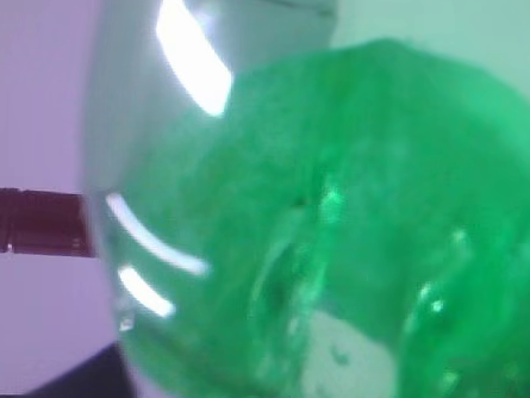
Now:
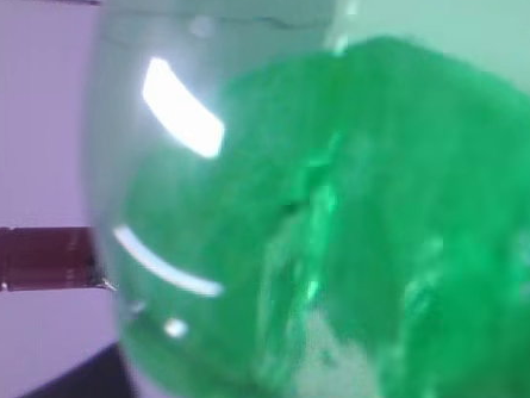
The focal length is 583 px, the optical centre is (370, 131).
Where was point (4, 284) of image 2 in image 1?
[9, 245]
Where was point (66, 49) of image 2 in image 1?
[88, 10]
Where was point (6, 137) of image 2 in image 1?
[18, 92]
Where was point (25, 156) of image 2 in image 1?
[35, 114]
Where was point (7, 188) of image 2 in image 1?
[14, 144]
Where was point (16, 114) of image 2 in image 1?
[30, 71]
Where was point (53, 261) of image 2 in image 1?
[60, 228]
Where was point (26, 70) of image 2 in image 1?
[45, 27]
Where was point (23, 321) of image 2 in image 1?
[14, 277]
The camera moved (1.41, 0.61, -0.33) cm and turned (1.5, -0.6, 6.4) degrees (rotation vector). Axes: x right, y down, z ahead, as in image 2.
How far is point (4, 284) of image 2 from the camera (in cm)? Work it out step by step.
Match in image 1: (9, 245)
Lens distortion: small
Without the rotation = (9, 245) rotated by (-1.5, 0.6, -6.4) degrees = (31, 299)
Disparity in x = 31 - 4 = 27 px
Pixels from centre = 31 - 370 = -339 px
Depth = (focal length × move right - pixels from centre × move ahead) / disparity = (583 × 1.41 - (-339) × (-0.33)) / 27 = (822.03 - 111.87) / 27 = 710.16 / 27 = 26.3 cm
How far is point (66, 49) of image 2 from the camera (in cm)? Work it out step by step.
Match in image 1: (88, 10)
Lens distortion: small
Without the rotation = (88, 10) rotated by (-1.5, 0.6, -6.4) degrees = (86, 58)
Disparity in x = 86 - 66 = 20 px
Pixels from centre = 86 - 370 = -284 px
Depth = (focal length × move right - pixels from centre × move ahead) / disparity = (583 × 1.41 - (-284) × (-0.33)) / 20 = (822.03 - 93.72) / 20 = 728.31 / 20 = 36.4 cm
